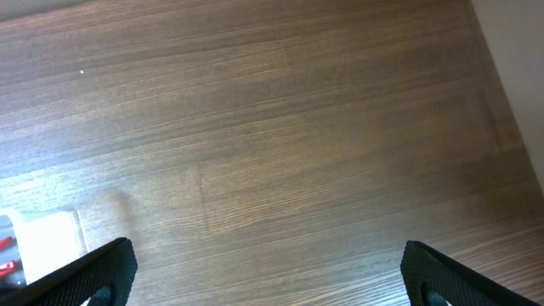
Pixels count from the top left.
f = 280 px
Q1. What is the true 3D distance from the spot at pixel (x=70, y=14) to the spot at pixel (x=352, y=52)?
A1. 429 millimetres

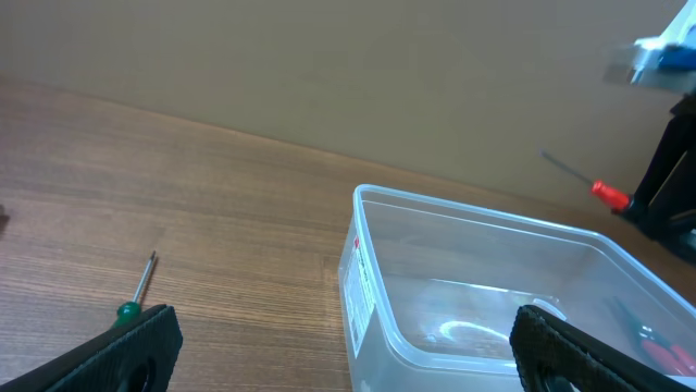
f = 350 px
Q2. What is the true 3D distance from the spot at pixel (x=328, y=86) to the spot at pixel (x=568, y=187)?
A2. 535 millimetres

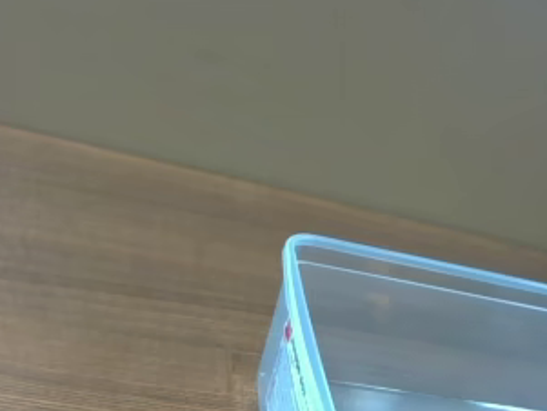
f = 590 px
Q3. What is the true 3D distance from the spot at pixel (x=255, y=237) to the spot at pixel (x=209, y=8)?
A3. 212 millimetres

